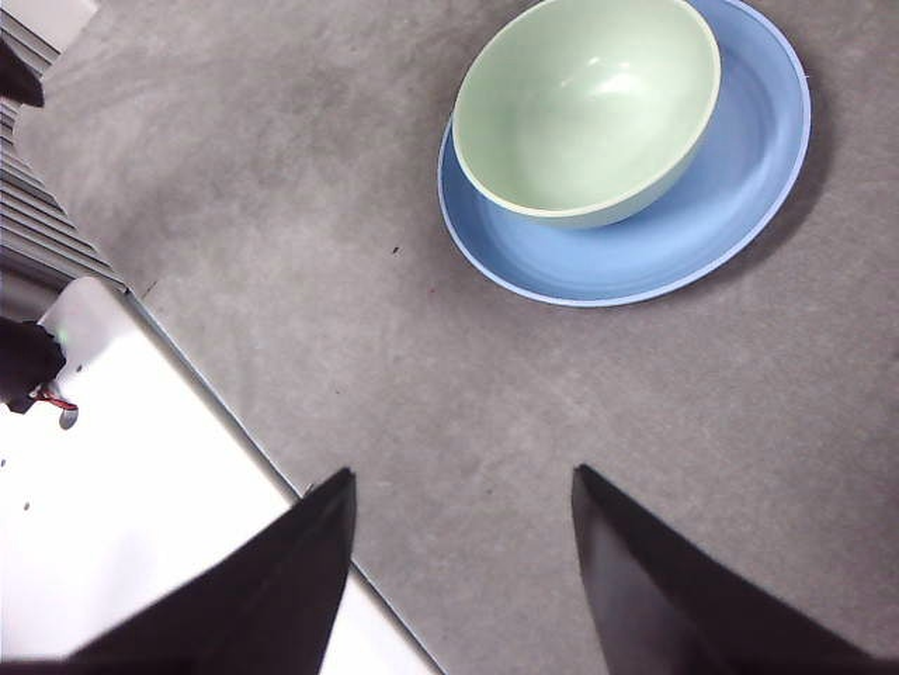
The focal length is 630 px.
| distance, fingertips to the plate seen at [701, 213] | 0.266 m |
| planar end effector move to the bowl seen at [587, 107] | 0.075 m right; 0.062 m up |
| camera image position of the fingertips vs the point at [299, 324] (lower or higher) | lower |
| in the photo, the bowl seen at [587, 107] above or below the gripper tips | above |
